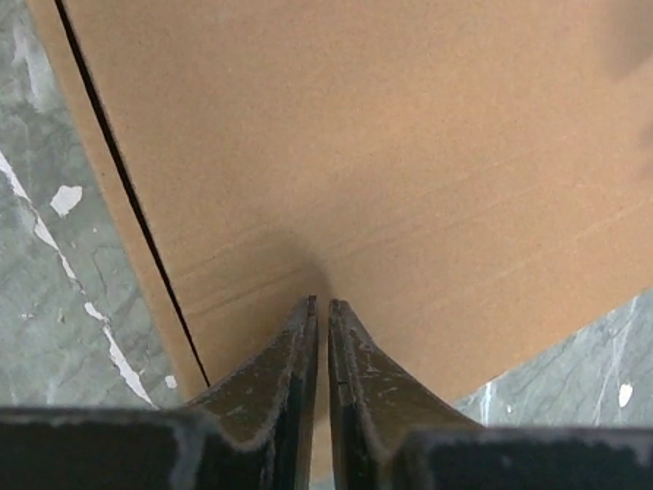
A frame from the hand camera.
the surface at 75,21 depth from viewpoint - 5.1 inches
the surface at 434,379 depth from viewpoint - 6.7 inches
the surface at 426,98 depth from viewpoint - 6.5 inches
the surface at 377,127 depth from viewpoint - 6.2 inches
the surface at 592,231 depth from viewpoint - 7.6 inches
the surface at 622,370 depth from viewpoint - 10.1 inches
